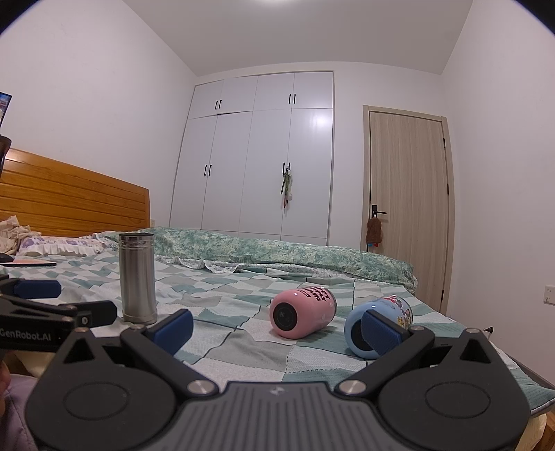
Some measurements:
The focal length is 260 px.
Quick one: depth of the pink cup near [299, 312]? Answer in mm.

379 millimetres

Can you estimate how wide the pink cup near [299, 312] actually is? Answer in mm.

75 millimetres

